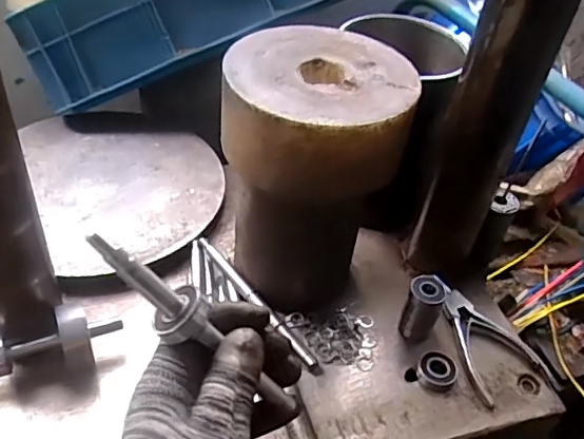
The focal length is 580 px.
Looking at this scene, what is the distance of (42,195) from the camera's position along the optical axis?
0.59 metres

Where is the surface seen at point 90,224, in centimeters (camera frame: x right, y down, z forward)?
(-19.8, 0.5, 57.3)

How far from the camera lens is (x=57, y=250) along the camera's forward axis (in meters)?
0.55

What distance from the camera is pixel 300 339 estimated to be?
0.52 metres

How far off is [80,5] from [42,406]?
1.387ft

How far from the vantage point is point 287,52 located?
457mm

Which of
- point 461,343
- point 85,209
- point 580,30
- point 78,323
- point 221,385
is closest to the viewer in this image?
point 221,385

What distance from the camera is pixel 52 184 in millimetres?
610

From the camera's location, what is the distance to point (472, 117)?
475mm

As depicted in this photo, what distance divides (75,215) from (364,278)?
29.3 cm

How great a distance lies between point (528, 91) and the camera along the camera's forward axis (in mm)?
460

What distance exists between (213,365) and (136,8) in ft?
1.58

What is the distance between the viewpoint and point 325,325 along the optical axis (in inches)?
20.93

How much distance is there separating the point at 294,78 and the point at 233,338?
0.680 ft

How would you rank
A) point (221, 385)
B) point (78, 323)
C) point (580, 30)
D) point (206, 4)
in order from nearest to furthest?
point (221, 385) < point (78, 323) < point (206, 4) < point (580, 30)

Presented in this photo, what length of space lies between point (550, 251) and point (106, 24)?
618mm

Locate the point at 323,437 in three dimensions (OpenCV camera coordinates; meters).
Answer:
(0.024, 0.170, 0.457)

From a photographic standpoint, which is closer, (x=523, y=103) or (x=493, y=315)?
(x=523, y=103)

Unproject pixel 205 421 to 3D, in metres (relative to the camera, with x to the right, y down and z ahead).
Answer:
(-0.040, 0.093, 0.270)

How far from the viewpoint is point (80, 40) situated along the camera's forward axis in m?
0.65

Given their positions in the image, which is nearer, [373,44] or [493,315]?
[373,44]

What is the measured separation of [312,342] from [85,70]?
0.40 metres

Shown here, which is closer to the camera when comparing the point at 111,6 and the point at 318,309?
the point at 318,309
